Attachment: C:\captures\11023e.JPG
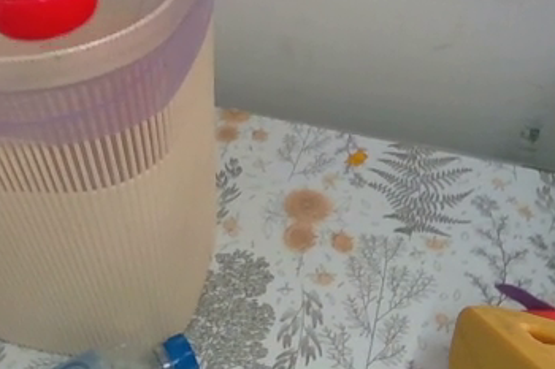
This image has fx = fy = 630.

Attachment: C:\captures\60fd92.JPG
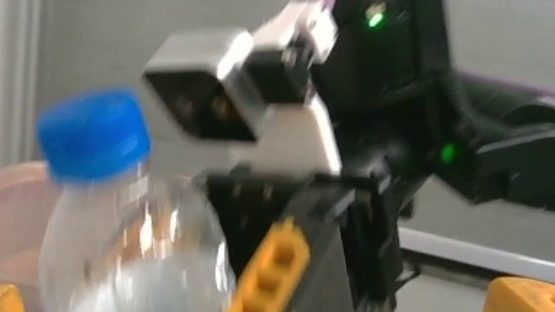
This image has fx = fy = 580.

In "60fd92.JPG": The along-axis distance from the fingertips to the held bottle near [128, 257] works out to 6 cm.
